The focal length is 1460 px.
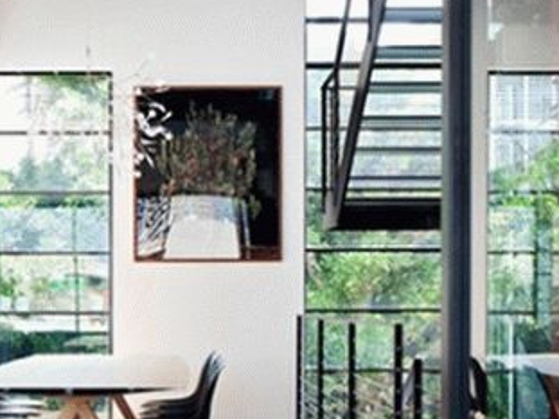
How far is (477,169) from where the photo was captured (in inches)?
192

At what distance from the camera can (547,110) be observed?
3.95 m

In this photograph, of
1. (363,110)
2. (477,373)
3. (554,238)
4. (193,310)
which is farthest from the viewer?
(193,310)

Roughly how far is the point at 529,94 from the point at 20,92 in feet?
26.0

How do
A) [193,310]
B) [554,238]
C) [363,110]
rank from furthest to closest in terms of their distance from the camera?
[193,310] > [363,110] > [554,238]

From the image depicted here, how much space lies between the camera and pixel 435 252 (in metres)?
11.7

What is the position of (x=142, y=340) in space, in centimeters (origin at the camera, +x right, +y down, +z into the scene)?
(-107, 103, 1141)

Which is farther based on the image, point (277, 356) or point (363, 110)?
point (277, 356)

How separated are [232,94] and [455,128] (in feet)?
21.5

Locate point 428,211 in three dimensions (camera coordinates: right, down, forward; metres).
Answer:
(1.00, 0.01, 9.97)

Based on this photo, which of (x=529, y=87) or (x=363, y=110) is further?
(x=363, y=110)

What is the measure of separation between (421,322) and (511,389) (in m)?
6.87

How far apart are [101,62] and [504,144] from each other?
739 centimetres

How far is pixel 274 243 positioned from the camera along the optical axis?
1148cm

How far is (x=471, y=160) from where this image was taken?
4.96m

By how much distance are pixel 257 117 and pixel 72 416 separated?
4.70m

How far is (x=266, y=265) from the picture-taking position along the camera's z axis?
11454 millimetres

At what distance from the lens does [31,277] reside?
37.8ft

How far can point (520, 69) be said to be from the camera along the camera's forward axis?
4.29m

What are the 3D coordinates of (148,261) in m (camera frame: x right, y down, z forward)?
(-1.03, 0.41, 11.45)

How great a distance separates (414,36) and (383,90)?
600 millimetres

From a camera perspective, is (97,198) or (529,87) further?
(97,198)

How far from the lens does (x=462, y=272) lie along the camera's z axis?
5066 millimetres
